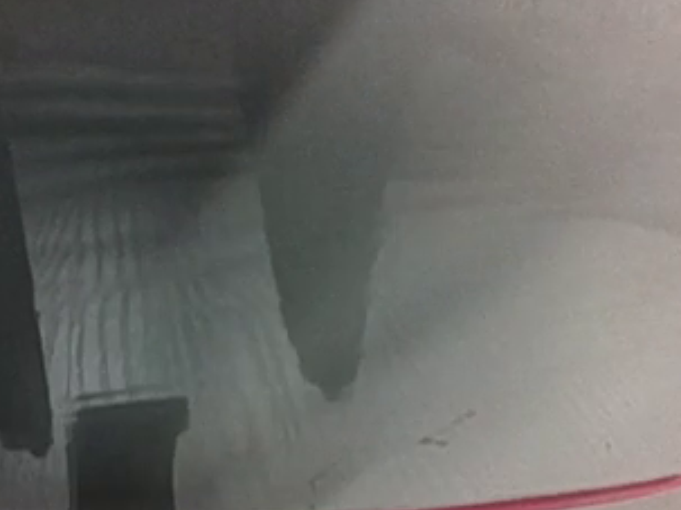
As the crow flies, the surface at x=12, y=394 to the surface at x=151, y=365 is 0.8 in.
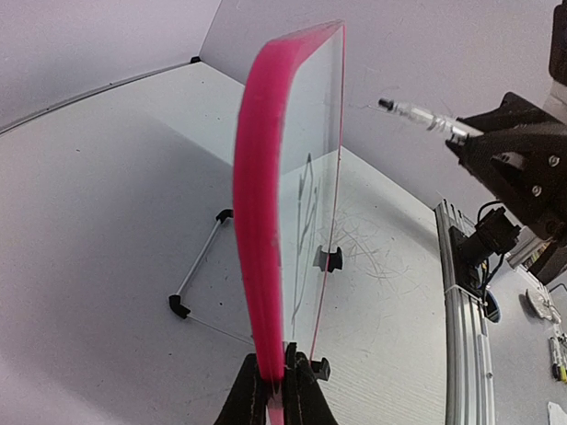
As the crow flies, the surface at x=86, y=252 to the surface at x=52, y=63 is 12.3 in.
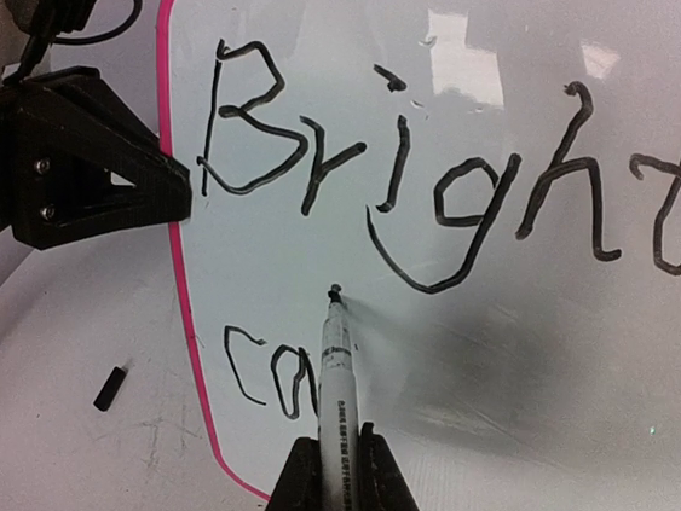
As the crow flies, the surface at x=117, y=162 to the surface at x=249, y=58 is 2.5 in.
